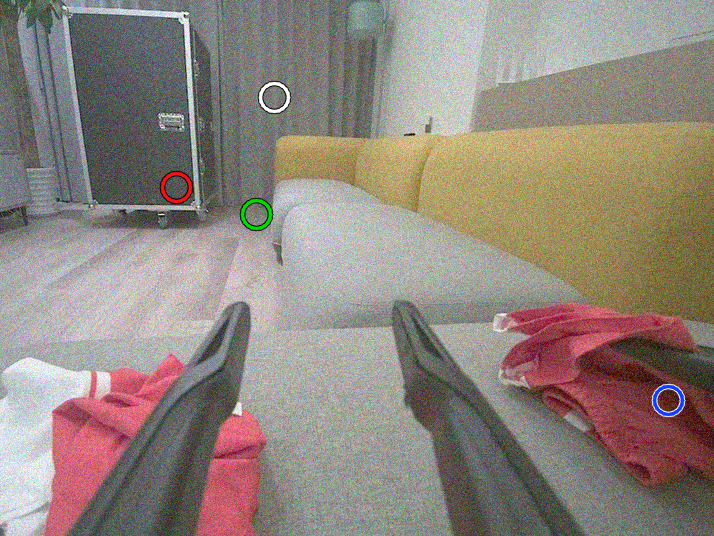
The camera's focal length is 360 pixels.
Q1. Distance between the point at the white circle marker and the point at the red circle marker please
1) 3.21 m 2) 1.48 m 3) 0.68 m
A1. 2

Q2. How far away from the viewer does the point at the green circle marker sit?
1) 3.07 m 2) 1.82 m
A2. 1

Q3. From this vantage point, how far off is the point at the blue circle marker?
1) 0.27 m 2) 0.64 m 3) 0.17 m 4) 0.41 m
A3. 1

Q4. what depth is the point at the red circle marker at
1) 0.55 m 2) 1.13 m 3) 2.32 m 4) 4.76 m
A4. 3

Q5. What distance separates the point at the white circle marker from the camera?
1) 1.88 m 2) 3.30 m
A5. 2

